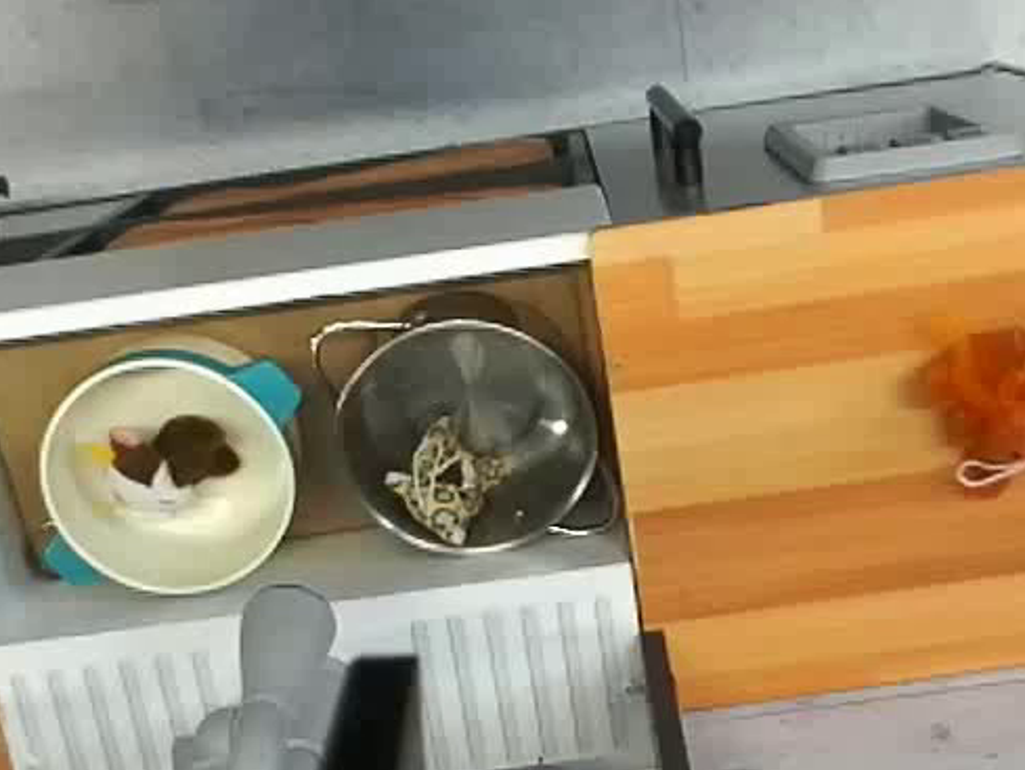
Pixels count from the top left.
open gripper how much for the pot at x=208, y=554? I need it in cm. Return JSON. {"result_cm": 12}
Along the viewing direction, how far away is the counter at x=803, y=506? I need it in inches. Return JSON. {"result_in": 28}
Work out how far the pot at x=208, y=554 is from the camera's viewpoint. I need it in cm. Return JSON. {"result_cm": 79}
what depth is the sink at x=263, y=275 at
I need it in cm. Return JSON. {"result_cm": 72}
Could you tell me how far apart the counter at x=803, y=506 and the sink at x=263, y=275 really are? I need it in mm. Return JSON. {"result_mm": 276}
